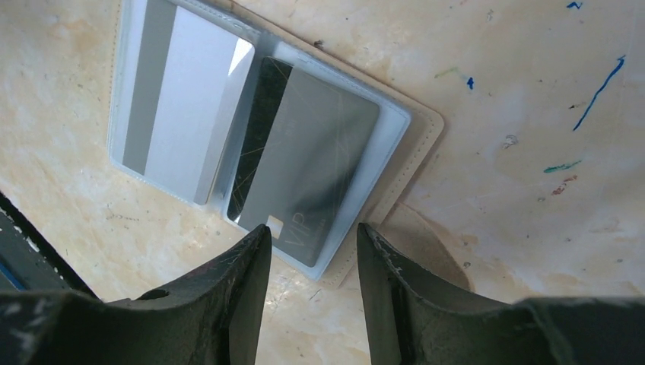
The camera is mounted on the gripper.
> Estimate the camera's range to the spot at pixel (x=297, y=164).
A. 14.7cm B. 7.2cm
A. 14.7cm
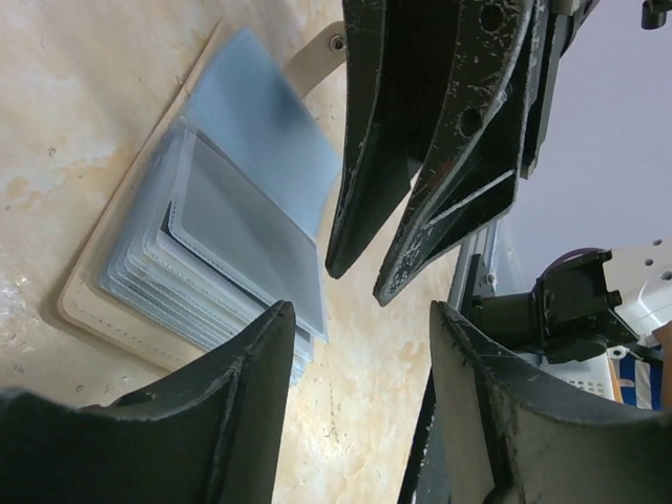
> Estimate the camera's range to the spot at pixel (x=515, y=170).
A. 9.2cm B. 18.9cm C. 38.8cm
B. 18.9cm
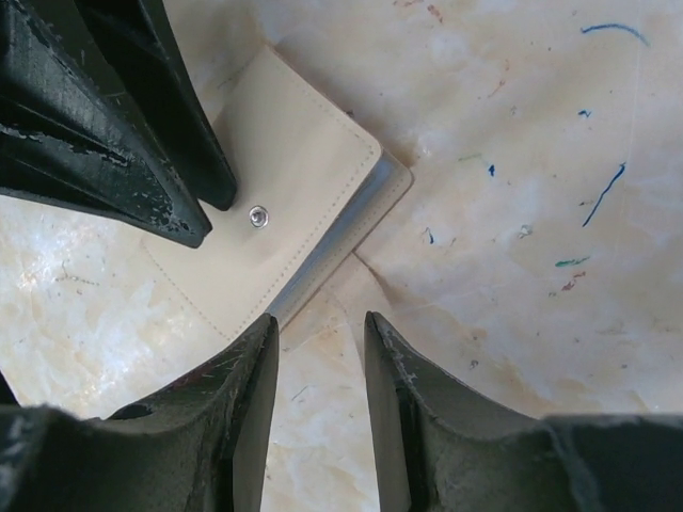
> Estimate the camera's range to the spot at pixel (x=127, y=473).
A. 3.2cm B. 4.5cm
B. 4.5cm
